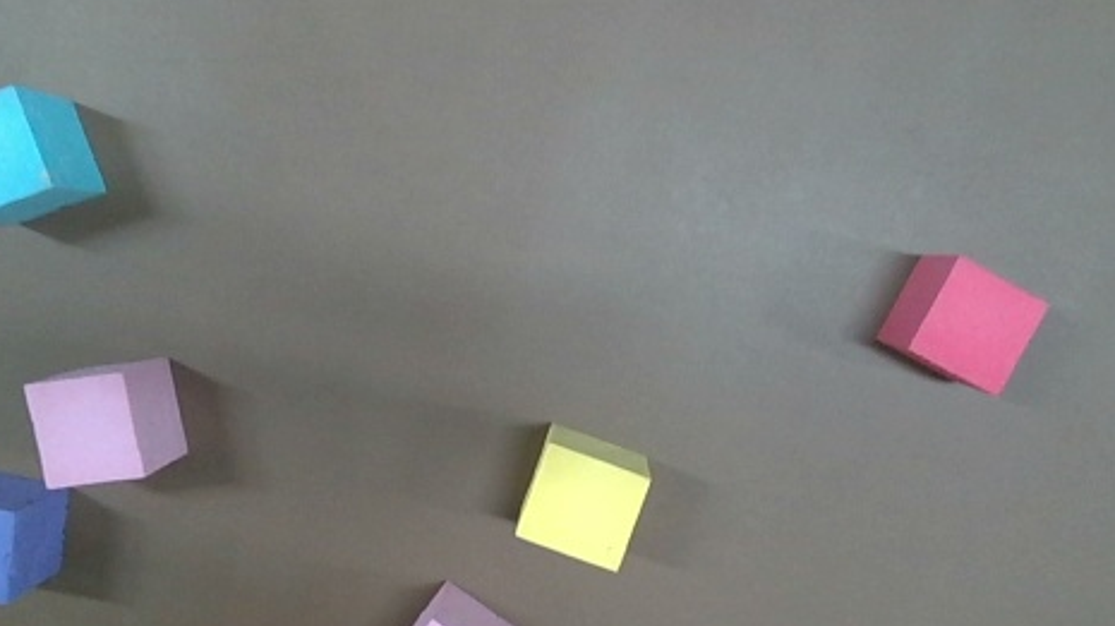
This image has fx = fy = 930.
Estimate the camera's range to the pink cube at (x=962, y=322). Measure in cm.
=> About 51.3 centimeters.
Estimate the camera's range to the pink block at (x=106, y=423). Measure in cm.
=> About 53.0 centimeters.
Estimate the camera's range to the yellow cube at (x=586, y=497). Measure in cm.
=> About 53.1 centimeters.
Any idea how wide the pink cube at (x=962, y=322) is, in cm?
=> About 7.7 centimeters.
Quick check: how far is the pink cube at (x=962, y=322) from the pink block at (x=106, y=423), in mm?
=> About 488 millimeters.
